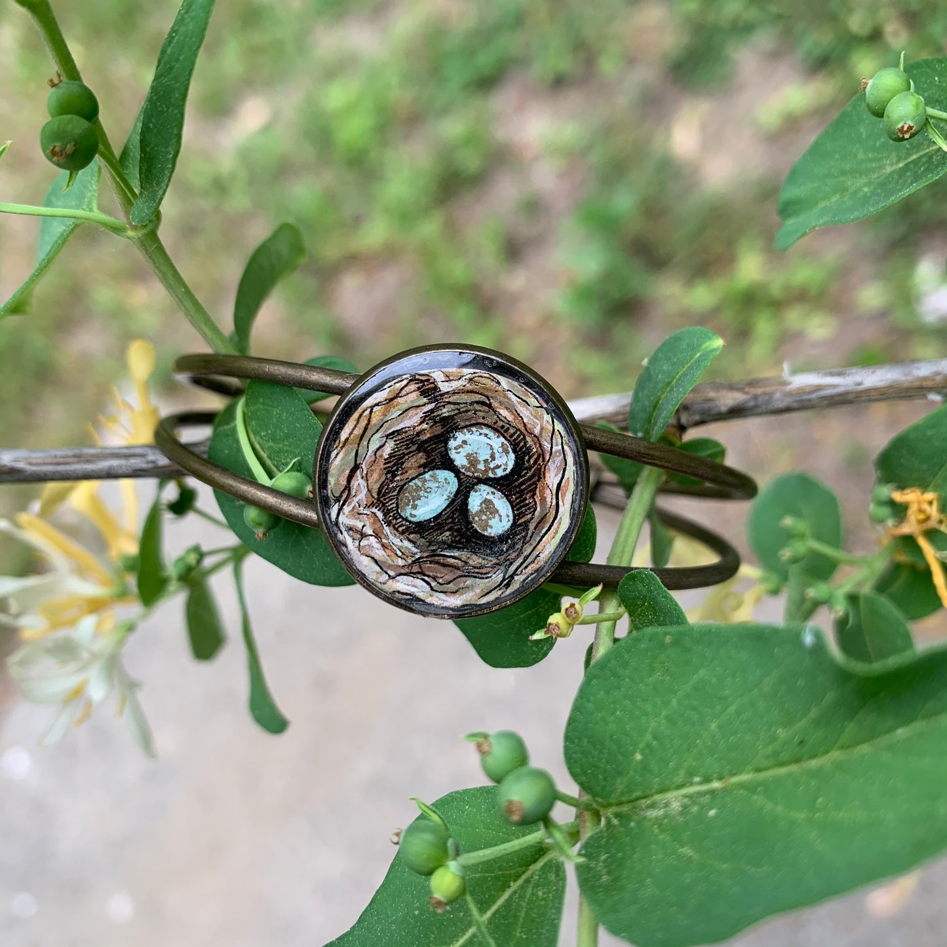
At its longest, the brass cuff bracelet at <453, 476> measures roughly two inches.
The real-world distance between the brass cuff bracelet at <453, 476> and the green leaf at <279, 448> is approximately one inch.
